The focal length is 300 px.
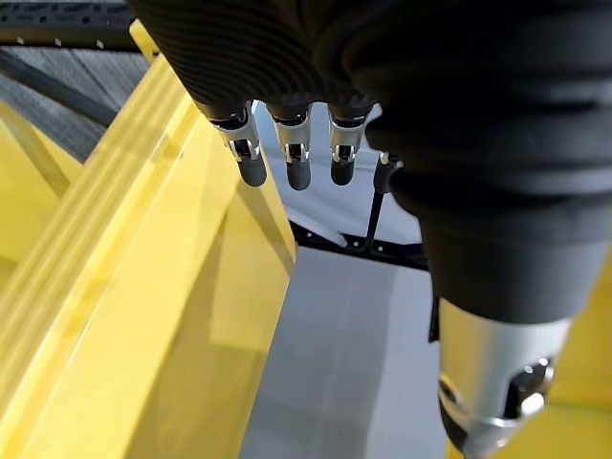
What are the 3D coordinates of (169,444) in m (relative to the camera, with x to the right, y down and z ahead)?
(-0.127, 0.175, 0.267)

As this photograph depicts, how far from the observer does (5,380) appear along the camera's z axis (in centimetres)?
14.0

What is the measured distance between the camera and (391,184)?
6.5 cm

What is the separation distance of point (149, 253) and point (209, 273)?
0.083 m

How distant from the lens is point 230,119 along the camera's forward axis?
119 mm

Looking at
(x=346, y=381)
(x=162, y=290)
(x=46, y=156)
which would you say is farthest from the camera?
(x=346, y=381)

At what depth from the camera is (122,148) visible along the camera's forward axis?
0.196 metres

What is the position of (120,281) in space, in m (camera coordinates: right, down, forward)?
(-0.113, 0.020, 0.176)

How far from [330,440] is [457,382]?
615mm

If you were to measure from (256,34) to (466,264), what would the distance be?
0.068 m

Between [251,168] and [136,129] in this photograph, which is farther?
[136,129]

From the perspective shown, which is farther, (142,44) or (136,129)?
(142,44)

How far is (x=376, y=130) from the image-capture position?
0.203 ft

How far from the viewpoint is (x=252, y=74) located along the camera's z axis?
0.082 meters

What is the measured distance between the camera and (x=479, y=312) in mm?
61

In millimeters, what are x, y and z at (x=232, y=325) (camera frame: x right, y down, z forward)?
(-93, 92, 350)

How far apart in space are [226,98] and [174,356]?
222 millimetres

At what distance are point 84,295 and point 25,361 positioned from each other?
38 millimetres

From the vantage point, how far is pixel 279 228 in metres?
0.461

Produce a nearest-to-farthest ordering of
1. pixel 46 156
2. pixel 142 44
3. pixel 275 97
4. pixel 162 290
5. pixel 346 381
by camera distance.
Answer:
pixel 275 97, pixel 162 290, pixel 142 44, pixel 46 156, pixel 346 381

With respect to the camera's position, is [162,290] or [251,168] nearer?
[251,168]

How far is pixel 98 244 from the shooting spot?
16.6 centimetres

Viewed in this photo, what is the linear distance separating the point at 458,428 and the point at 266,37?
107 mm
